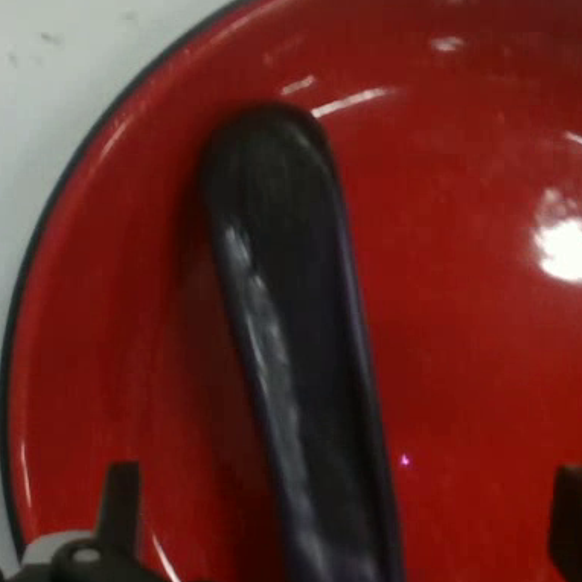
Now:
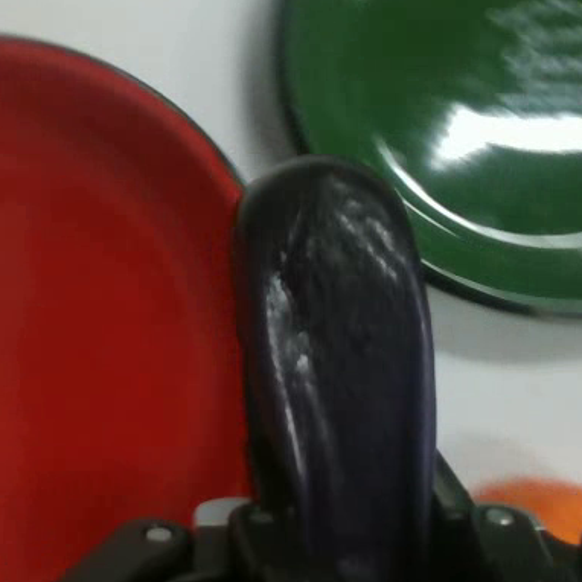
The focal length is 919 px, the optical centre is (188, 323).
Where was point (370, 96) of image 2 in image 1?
out of view
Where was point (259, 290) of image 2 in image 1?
moved
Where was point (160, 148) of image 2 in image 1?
out of view
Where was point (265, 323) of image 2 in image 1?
moved
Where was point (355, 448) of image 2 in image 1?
moved
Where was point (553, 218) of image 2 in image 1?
out of view
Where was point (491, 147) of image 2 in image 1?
out of view
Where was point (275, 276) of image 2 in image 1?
moved
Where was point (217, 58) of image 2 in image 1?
out of view
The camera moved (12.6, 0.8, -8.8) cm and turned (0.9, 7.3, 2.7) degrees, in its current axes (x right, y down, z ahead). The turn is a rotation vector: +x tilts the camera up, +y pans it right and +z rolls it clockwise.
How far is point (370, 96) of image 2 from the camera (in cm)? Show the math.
Same point in image 1: out of view, so can't triangulate
Depth by eye ~ 36.9 cm
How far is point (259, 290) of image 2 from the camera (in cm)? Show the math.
Same point in image 1: it moved, so can't triangulate
Depth by eye ~ 15.1 cm
